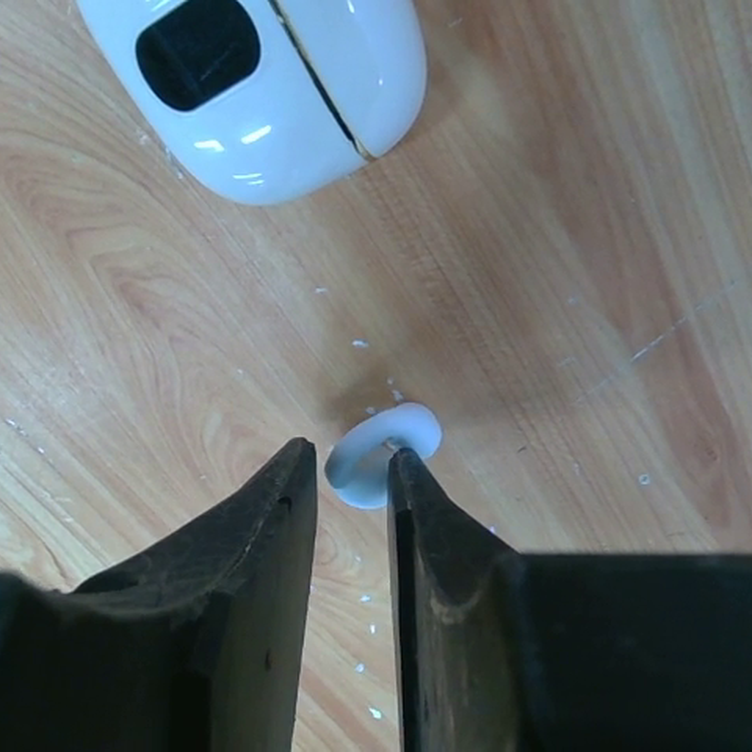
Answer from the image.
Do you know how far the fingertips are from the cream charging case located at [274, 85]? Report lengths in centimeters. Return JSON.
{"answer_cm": 8.0}
